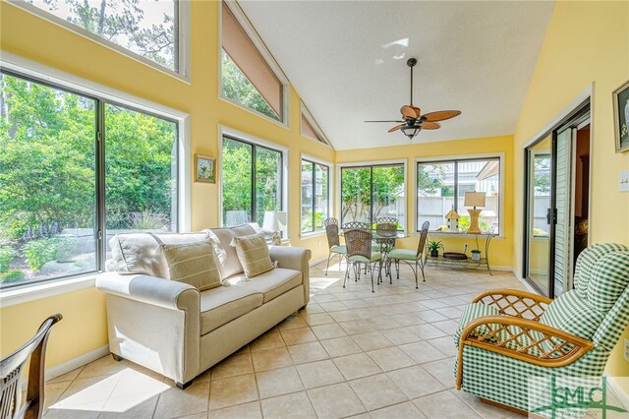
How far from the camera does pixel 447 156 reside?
5941mm

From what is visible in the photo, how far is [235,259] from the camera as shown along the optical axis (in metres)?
3.20

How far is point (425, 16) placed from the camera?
3559 mm

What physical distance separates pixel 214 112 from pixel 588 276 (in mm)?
3830

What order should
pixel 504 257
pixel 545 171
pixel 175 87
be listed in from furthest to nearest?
1. pixel 504 257
2. pixel 545 171
3. pixel 175 87

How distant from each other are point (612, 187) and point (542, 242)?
7.66 feet

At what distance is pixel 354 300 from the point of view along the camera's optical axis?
152 inches

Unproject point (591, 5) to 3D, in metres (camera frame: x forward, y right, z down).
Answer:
(2.46, 2.36, -1.74)

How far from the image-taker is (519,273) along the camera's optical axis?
489 cm

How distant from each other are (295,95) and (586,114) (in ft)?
13.6

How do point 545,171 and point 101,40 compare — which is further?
point 545,171

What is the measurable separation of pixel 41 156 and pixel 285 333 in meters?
2.55

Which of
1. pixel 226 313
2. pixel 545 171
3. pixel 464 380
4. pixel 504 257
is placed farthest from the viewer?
pixel 504 257

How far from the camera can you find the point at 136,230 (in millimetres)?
2867

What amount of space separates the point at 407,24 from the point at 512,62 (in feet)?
5.41

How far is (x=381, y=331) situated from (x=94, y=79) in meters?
3.50

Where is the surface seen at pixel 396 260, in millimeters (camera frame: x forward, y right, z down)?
(4938, 1406, 867)

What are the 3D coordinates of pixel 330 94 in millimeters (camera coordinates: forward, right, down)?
(5230, 294, -2078)

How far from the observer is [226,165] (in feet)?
12.8

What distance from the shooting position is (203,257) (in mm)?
2664

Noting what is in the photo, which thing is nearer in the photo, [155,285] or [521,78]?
[155,285]

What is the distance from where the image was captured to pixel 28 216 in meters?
2.17

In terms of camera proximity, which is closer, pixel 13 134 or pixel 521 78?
pixel 13 134
